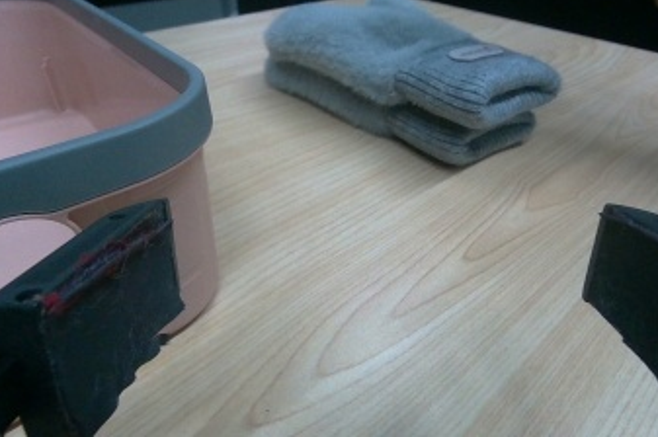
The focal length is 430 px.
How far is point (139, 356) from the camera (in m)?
0.07
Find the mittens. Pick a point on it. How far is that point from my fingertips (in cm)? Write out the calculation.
Where the fingertips would meet: at (377, 231), depth ≈ 11.4 cm
Mittens: at (411, 73), depth ≈ 25.0 cm
Ahead = object depth − fingertip depth = 25.0 − 11.4 = 13.6 cm
Right of the fingertips ≈ 3.1 cm
Down from the fingertips ≈ -8.4 cm
Total distance = √(ahead² + right² + down²) = √(13.6² + 3.1² + (-8.4)²) = 16.3 cm
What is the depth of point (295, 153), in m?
0.28
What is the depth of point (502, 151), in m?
0.28
